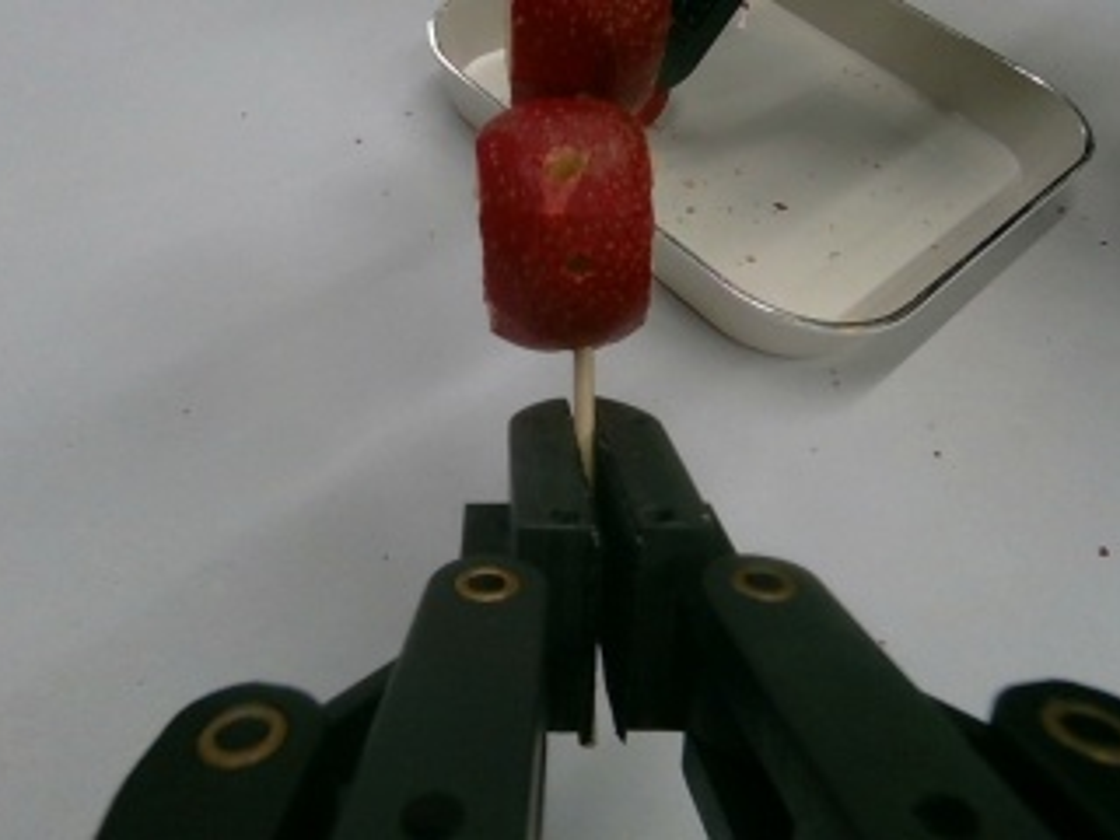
1. How wide does the cored strawberry at (561, 148) measure?
1.9cm
2. Please tell me how long the cored strawberry at (561, 148) is.
2.6cm
